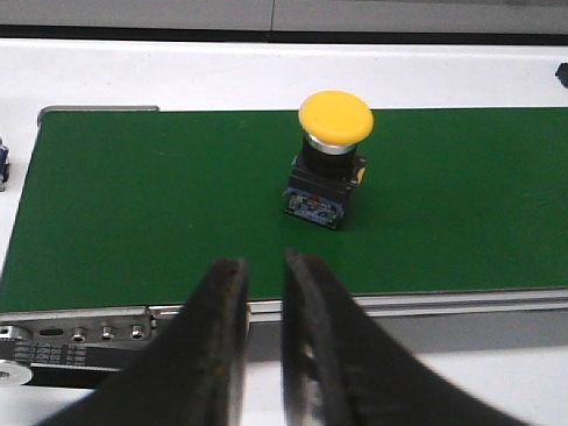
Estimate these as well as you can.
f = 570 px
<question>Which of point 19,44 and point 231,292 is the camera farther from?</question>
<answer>point 19,44</answer>
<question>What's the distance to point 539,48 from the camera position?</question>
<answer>roughly 597 millimetres</answer>
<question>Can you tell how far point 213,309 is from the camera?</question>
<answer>roughly 93 millimetres</answer>
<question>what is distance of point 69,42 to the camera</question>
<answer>roughly 532 millimetres</answer>
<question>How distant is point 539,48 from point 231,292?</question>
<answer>roughly 598 millimetres</answer>
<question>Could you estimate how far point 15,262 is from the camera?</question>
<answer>roughly 302 millimetres</answer>
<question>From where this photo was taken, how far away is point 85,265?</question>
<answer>roughly 306 millimetres</answer>
